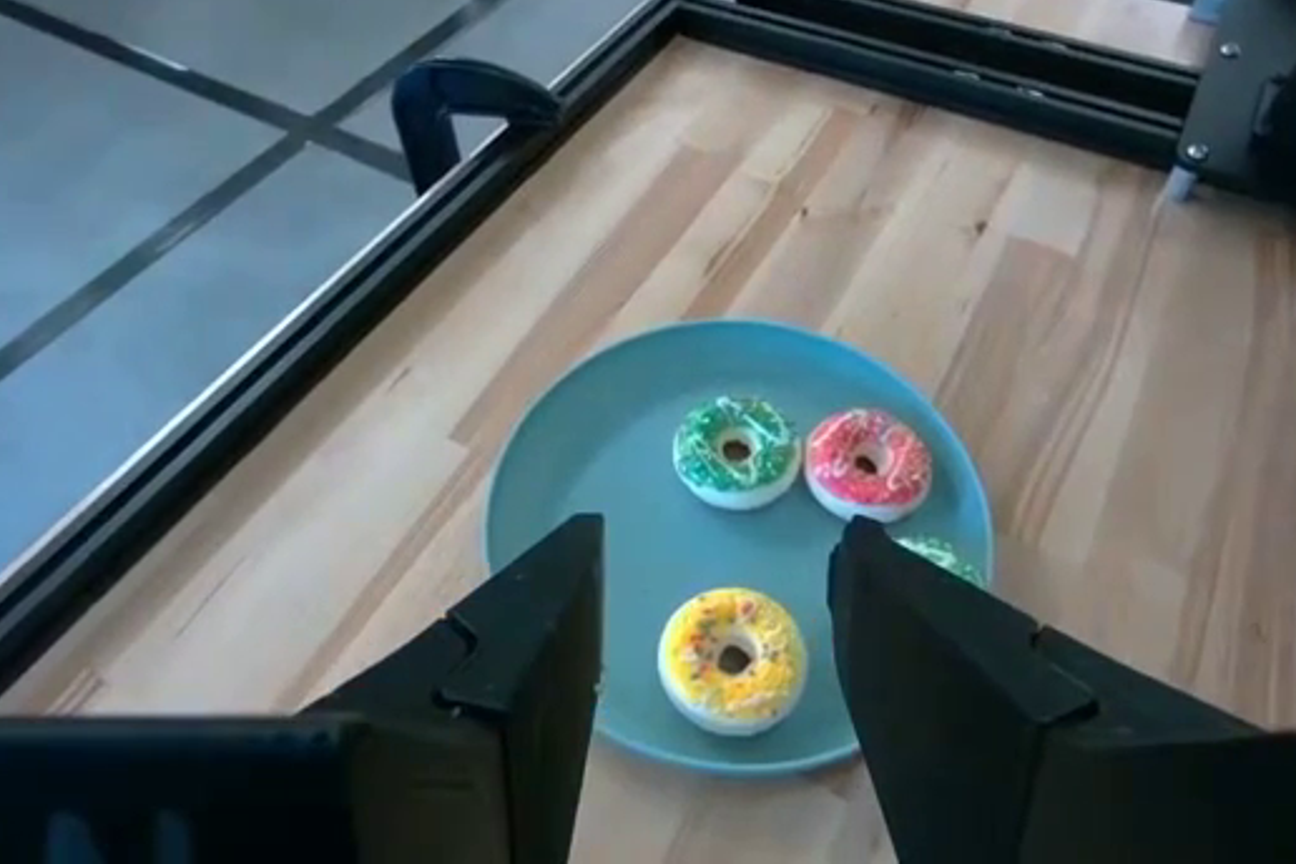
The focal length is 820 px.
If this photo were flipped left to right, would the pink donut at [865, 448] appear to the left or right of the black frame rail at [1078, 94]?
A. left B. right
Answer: B.
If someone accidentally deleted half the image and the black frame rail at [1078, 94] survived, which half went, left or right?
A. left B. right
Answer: A.
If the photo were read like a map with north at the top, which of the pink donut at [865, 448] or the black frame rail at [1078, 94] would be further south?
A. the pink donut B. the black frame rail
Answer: A.
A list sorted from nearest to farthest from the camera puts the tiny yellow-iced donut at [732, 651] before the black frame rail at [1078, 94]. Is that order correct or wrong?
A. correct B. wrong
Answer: A.
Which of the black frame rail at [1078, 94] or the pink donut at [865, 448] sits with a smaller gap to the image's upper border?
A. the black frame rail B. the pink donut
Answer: A.
